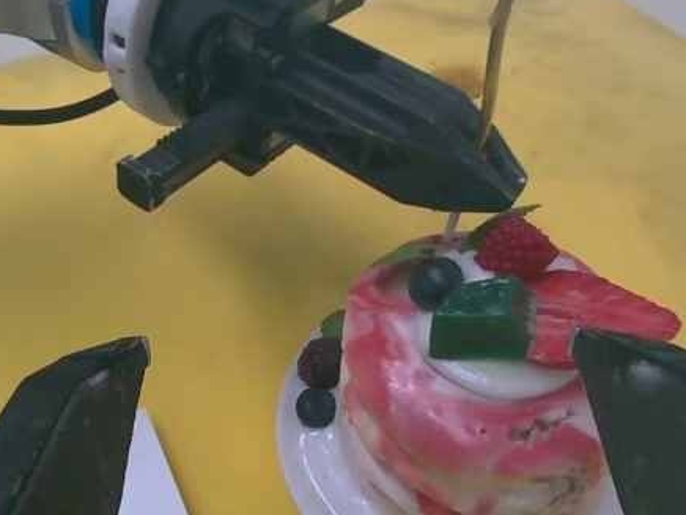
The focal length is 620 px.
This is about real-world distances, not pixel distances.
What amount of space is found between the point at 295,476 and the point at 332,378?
0.104ft

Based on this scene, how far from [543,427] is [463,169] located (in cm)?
6.2

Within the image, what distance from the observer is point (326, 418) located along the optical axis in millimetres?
187

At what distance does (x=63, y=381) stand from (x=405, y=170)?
0.100 meters

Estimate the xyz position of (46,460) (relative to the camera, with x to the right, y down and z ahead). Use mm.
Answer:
(-31, 21, 62)

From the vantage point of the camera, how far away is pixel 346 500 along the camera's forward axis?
175mm

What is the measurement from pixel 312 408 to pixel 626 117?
0.773 feet

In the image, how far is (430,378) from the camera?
14.3 centimetres

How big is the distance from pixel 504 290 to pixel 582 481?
52mm

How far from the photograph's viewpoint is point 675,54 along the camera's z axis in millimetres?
363

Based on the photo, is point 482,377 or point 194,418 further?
point 194,418

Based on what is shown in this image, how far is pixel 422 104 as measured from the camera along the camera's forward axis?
0.149 m

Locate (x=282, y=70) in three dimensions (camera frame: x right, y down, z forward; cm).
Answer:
(-1.5, -4.6, 15.3)

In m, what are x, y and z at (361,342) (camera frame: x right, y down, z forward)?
(0.004, 0.022, 0.156)

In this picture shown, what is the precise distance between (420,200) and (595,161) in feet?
0.572

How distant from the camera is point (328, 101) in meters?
0.149

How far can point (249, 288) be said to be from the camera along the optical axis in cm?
24.3

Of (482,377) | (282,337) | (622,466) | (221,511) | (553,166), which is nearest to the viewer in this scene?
(622,466)

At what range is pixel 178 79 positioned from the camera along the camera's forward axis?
159mm

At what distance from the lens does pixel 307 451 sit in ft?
0.602

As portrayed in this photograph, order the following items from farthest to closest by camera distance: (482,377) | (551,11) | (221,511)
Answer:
(551,11) → (221,511) → (482,377)

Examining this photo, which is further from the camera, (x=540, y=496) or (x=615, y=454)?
(x=540, y=496)

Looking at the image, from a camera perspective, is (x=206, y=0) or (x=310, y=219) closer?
(x=206, y=0)
